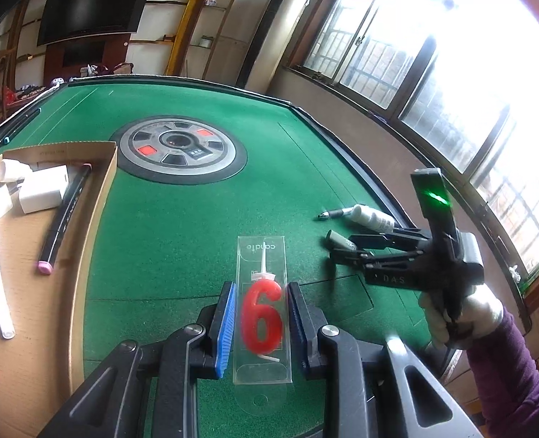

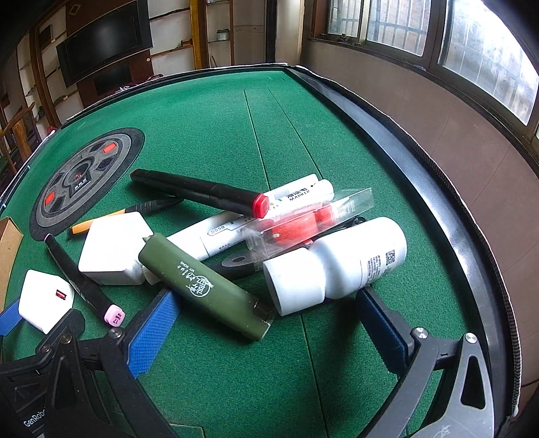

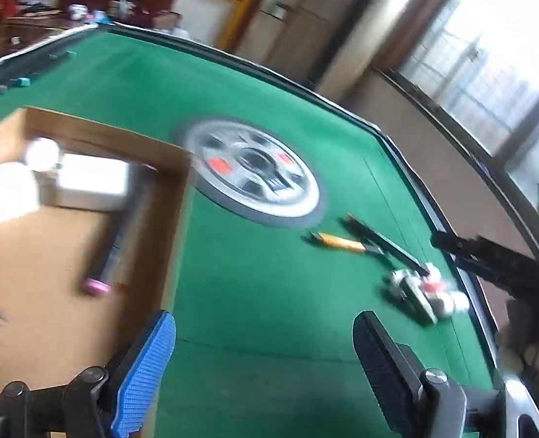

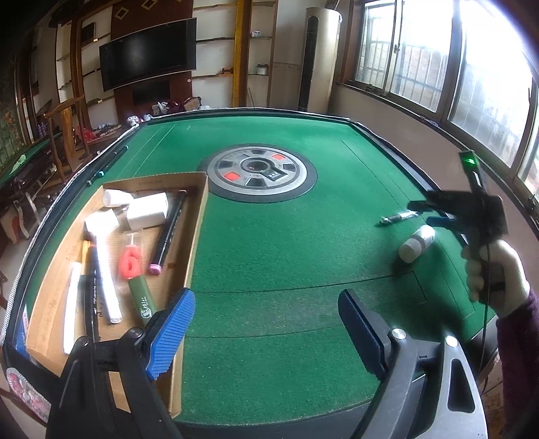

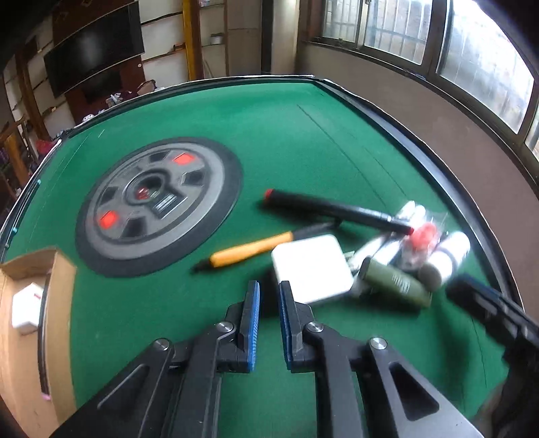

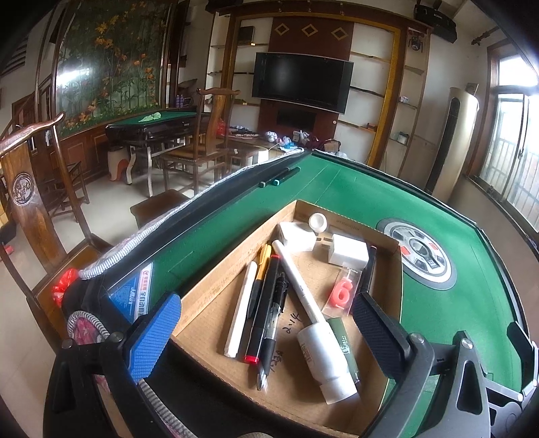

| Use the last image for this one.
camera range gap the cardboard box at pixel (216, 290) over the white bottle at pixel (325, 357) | 0.074 m. |
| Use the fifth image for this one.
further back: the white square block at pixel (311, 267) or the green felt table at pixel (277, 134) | The green felt table. |
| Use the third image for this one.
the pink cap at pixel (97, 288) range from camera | 0.178 m. |
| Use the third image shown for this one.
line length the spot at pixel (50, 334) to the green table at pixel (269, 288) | 0.186 m. |
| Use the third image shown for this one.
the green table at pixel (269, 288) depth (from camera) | 0.267 m. |
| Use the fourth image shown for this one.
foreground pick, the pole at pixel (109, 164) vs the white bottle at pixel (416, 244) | The white bottle. |
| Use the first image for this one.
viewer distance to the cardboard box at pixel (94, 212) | 0.139 m. |
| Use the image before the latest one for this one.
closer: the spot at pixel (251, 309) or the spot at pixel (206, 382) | The spot at pixel (206, 382). |
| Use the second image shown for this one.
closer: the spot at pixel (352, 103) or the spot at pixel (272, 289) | The spot at pixel (272, 289). |
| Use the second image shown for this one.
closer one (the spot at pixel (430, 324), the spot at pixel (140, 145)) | The spot at pixel (430, 324). |
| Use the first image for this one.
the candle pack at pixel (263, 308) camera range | 0.117 m. |
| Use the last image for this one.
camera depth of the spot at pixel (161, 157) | 1.467 m. |
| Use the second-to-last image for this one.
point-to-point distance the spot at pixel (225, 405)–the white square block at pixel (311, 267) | 0.115 m. |
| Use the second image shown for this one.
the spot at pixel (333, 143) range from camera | 0.211 m. |
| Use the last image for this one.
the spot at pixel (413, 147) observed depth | 1.745 m. |
